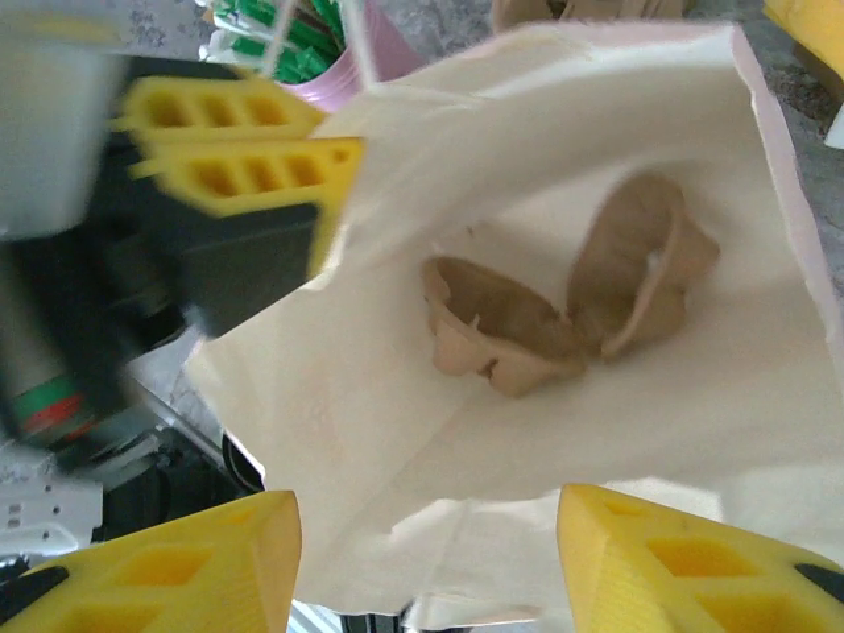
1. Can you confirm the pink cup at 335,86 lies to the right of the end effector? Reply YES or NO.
NO
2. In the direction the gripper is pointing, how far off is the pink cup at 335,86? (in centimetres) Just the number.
37.3
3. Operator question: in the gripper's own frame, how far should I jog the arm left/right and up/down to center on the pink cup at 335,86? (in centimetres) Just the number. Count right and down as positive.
-6.9, -6.4
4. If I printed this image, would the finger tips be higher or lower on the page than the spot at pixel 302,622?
higher
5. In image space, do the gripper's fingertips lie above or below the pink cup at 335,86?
below
